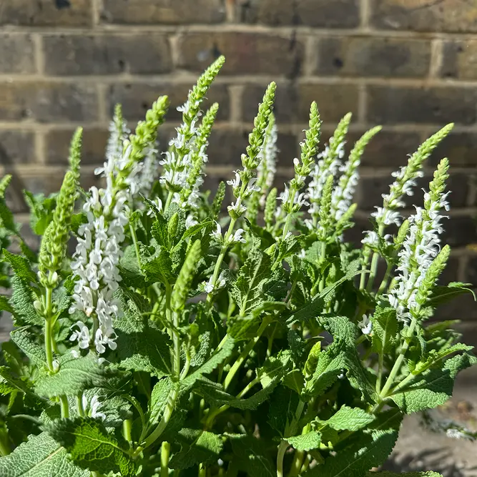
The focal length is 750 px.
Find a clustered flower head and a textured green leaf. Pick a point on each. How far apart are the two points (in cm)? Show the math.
Clustered flower head: at (108, 232), depth ≈ 50.2 cm
Textured green leaf: at (72, 377), depth ≈ 51.0 cm
Gap across the image ≈ 10.3 cm
Depth gap = 51.0 − 50.2 = 0.8 cm
Distance = √(gap across the image² + depth gap²) = √(10.3² + 0.8²) = 10.3 cm
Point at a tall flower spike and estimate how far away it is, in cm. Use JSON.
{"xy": [421, 250], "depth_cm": 60.8}
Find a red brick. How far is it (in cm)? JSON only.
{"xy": [107, 54], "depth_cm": 108.8}
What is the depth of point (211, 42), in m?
1.095
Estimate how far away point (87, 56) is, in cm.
108.7
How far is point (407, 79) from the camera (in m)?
1.150
